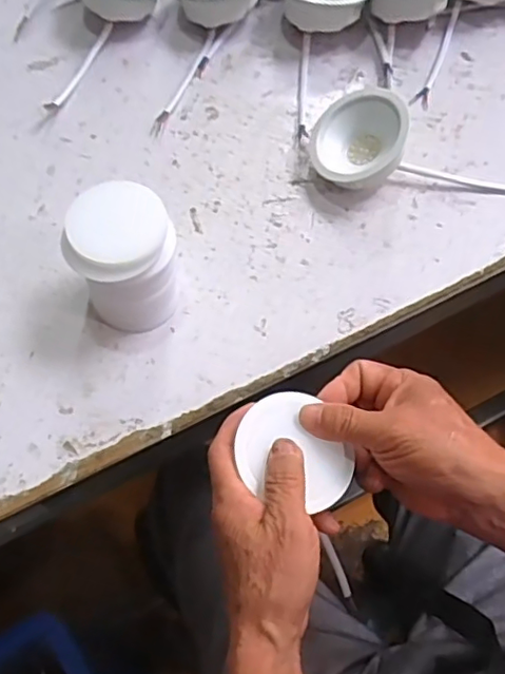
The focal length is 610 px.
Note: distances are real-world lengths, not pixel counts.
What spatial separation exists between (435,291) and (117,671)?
86.4cm

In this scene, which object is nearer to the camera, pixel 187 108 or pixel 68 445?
pixel 68 445

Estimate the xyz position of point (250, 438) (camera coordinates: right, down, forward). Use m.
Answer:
(-0.001, 0.061, 0.356)

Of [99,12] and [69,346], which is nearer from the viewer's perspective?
[69,346]

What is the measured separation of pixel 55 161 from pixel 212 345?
0.205 metres

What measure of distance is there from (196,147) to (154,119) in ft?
0.148

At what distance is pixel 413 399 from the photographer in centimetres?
35.5

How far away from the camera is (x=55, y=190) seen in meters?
0.496

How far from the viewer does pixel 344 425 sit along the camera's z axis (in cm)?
34.9

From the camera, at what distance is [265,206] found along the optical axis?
0.487m

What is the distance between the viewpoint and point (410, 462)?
0.328 metres

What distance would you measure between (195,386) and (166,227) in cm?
10.1

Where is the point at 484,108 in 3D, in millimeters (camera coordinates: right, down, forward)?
(187, -177, 539)

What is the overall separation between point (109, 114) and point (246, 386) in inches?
10.57

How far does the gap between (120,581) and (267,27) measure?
0.824 metres

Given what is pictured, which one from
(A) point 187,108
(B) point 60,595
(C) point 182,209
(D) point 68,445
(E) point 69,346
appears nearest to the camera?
(D) point 68,445

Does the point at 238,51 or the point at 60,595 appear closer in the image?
the point at 238,51

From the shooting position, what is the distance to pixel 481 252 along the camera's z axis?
1.521ft

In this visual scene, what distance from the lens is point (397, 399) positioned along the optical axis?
0.360 m

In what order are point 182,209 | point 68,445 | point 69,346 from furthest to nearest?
1. point 182,209
2. point 69,346
3. point 68,445

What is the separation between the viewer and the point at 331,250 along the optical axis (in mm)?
465

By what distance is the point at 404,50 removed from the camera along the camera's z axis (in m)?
0.564

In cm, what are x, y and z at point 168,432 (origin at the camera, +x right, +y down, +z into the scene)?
(-5.5, 6.5, 39.6)
